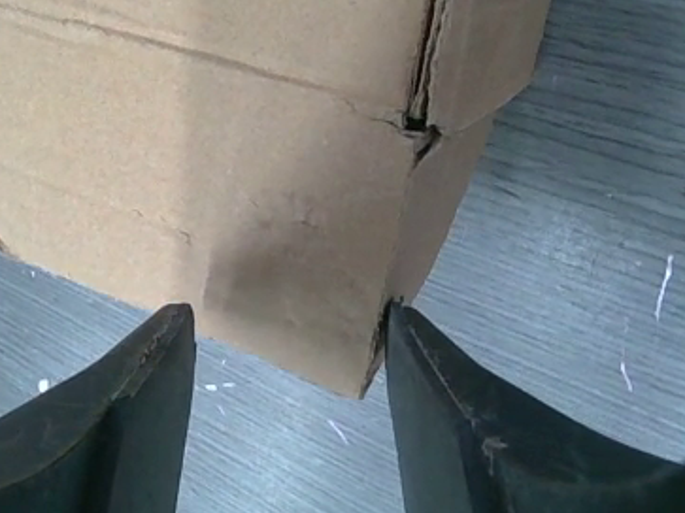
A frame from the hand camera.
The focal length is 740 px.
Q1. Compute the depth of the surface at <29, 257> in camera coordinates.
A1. 17.7 centimetres

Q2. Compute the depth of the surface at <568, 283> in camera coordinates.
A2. 19.2 centimetres

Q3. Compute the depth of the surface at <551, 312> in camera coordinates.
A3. 19.7 centimetres

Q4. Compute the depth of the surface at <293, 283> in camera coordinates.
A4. 14.8 centimetres

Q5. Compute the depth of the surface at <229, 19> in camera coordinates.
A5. 13.5 centimetres

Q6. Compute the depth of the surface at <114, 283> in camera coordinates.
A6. 16.9 centimetres

